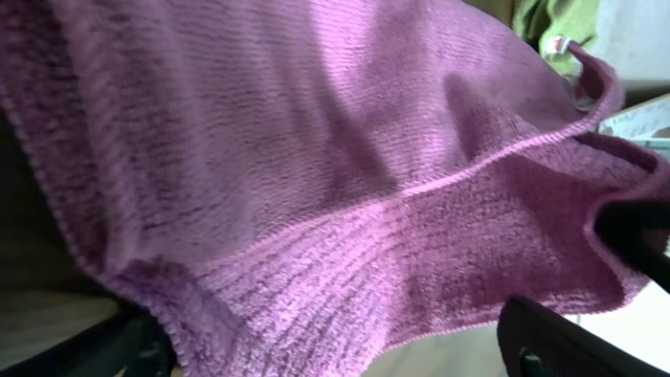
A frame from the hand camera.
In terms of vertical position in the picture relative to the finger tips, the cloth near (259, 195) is further up.
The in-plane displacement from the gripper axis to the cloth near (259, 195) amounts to 2.4 cm left and 2.3 cm up.
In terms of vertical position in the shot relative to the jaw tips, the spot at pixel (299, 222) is further up.
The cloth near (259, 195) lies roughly 4.2 cm from the fingertips.
